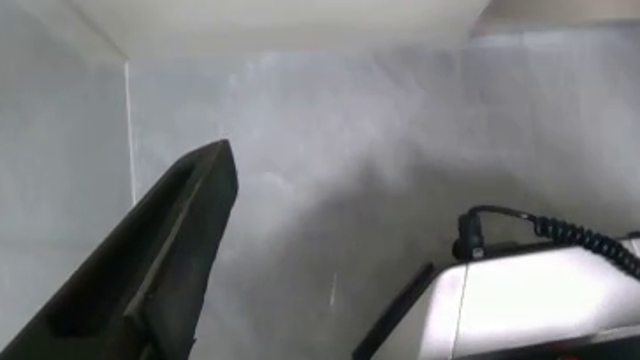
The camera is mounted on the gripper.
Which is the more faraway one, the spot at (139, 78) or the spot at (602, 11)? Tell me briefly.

The spot at (139, 78) sits farther back.

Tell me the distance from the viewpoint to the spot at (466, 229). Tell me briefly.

Looks like 23.1 in.

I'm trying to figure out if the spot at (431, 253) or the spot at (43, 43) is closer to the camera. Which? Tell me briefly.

That's the spot at (43, 43).

